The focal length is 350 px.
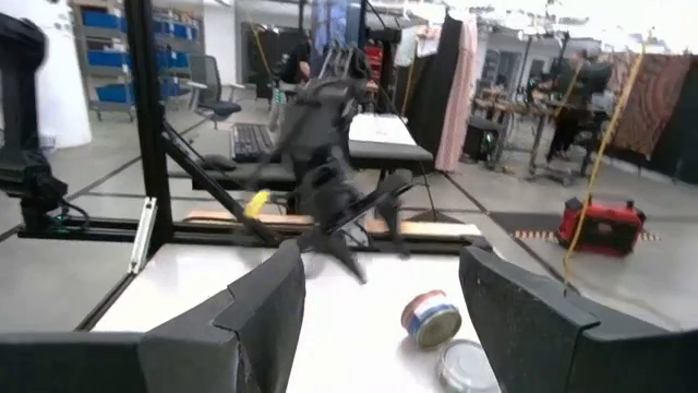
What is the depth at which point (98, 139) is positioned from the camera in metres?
4.224

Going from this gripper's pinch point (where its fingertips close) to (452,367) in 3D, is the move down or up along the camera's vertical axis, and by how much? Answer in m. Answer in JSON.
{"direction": "down", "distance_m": 0.208}

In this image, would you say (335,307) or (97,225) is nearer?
(335,307)

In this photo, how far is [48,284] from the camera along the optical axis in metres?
1.777

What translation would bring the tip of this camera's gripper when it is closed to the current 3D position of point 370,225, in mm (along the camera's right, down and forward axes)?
(32, 51, 796)

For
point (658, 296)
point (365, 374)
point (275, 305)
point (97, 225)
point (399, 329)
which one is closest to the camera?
point (275, 305)

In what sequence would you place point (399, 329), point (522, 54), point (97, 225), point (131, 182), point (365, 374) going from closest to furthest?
point (365, 374) < point (399, 329) < point (97, 225) < point (131, 182) < point (522, 54)

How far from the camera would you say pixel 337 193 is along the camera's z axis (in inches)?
16.57

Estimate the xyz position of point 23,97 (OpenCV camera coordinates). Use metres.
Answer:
(-0.605, -0.184, 0.640)

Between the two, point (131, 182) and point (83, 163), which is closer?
point (131, 182)

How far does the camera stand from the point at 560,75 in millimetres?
4138

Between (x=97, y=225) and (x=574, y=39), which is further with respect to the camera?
(x=574, y=39)

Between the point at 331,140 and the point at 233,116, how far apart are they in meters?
4.089

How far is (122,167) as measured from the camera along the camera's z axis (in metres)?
3.418

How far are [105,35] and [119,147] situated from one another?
1.795 meters

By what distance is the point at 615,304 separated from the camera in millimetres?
2174

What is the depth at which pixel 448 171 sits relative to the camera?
4.511 m

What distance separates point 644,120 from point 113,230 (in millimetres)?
6429

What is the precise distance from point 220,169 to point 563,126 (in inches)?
179.96

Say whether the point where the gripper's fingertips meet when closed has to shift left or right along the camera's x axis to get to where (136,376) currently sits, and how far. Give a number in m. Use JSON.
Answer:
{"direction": "left", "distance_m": 0.032}

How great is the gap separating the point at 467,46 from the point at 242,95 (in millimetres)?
3068

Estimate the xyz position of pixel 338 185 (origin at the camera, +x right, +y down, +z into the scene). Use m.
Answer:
(-0.018, -0.016, 0.421)

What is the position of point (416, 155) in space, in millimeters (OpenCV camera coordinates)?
(198, -135, 1121)

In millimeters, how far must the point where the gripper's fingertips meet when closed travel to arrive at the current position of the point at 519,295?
43

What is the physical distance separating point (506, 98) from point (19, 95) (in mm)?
5322

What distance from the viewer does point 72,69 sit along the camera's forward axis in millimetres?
3486

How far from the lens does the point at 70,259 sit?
1.987 meters
